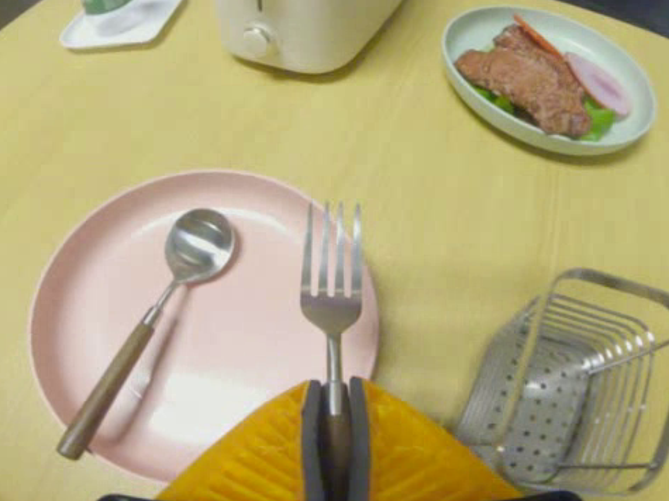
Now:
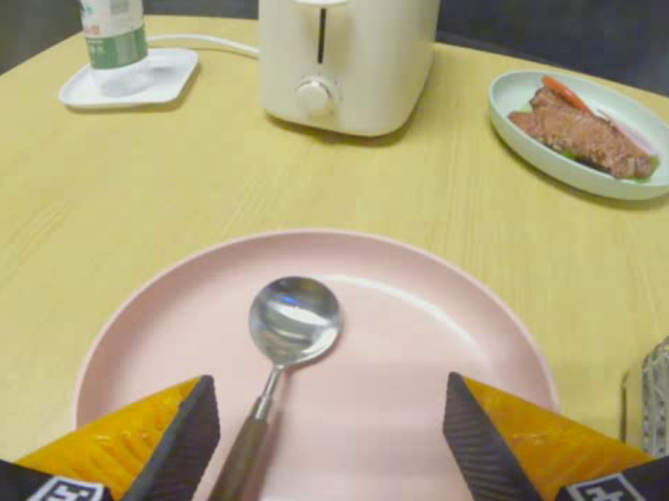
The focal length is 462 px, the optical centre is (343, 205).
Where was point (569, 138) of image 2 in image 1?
[510, 85]
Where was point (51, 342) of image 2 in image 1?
[34, 257]
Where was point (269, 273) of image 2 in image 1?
[186, 205]
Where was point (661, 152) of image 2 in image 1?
[632, 106]
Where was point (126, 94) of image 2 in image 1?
[116, 34]
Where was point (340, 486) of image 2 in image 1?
[205, 381]
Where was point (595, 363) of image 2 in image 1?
[462, 315]
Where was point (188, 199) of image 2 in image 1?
[148, 136]
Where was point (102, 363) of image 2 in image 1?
[55, 275]
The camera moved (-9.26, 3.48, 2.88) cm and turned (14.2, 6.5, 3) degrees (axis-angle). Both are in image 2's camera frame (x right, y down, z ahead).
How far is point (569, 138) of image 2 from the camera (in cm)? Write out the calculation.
Match in image 1: (510, 85)
Lens distortion: too large to triangulate
Estimated depth: about 33.6 cm
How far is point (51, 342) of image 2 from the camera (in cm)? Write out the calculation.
Match in image 1: (34, 257)
Lens distortion: too large to triangulate
Estimated depth: about 20.7 cm
